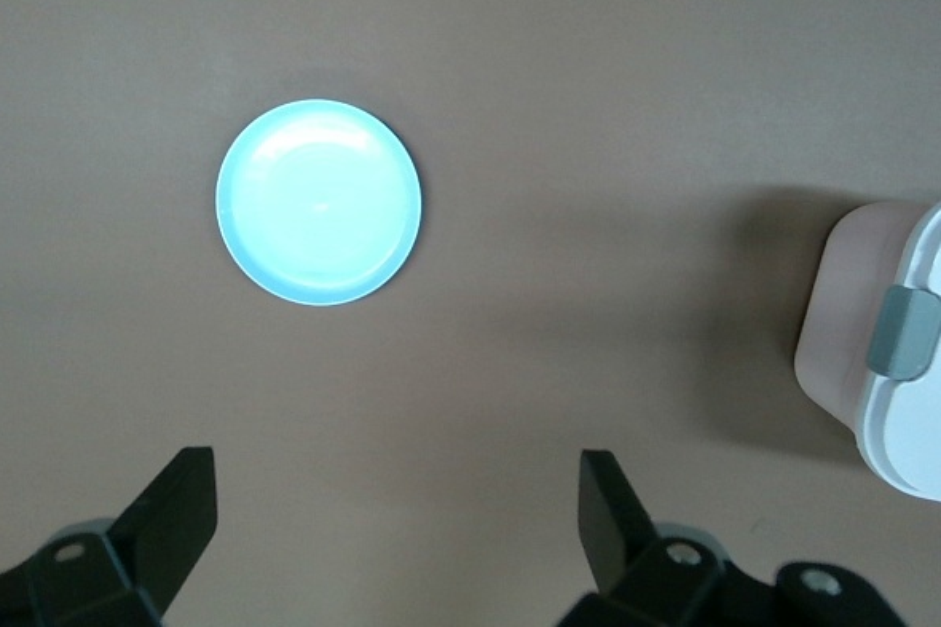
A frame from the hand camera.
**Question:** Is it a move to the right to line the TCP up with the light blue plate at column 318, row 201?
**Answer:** no

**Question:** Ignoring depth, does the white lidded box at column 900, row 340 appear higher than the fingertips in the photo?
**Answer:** Yes.

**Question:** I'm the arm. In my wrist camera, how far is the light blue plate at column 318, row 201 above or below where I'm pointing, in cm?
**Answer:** In the wrist camera image, the vertical offset of the light blue plate at column 318, row 201 from the gripper's pointing line is 7.2 centimeters up.

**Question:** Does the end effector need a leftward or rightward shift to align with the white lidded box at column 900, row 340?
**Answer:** Relative to the gripper, the white lidded box at column 900, row 340 is on the right.

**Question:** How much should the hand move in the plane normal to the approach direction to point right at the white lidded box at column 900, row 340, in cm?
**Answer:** The sideways and vertical offset from the gripper's axis to the white lidded box at column 900, row 340 is 33.5 centimeters right and 2.4 centimeters down.

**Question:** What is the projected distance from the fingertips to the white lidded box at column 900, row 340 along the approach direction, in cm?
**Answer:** The white lidded box at column 900, row 340 lies ahead of the gripper tips, along the gripper axis, by 26.4 centimeters.

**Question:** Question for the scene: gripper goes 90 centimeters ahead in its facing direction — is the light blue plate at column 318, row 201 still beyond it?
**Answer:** no

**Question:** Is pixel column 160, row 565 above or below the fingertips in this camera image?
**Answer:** In the camera image, pixel column 160, row 565 is below the fingertips.

